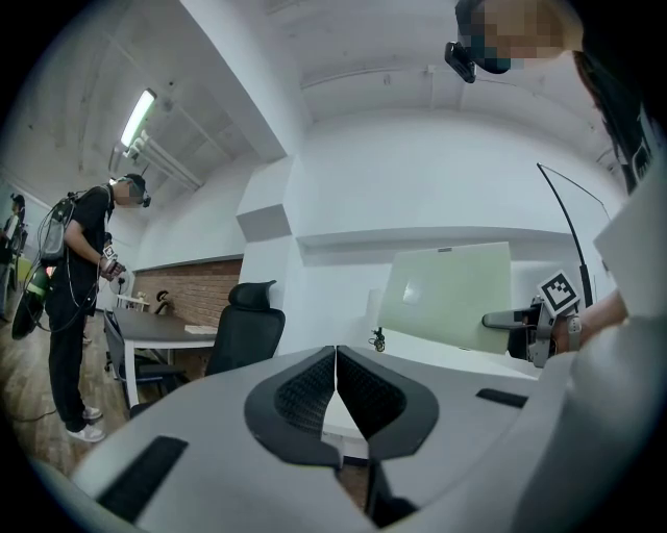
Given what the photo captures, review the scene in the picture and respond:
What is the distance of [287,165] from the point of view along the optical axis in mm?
1010

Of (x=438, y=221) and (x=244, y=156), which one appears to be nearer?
(x=438, y=221)

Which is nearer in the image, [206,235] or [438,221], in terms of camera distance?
[438,221]

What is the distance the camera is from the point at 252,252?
1037 mm

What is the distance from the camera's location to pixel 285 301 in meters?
0.852

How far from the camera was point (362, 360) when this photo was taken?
8.5 centimetres

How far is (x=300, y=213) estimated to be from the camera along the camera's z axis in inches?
40.95

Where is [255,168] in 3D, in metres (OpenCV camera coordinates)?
(-0.669, -0.853, 1.142)

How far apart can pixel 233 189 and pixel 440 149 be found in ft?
6.730

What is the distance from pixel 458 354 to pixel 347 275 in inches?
31.73

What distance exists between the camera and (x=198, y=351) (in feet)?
3.725

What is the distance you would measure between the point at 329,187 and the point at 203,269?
5.231ft

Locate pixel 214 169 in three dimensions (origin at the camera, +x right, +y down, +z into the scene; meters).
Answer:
(-2.015, -1.655, 2.018)

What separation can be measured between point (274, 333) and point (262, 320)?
111 mm

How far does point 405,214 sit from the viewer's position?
2.723 ft

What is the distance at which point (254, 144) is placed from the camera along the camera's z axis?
3.073 feet

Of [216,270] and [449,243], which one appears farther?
[216,270]

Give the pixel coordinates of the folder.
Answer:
(447, 294)
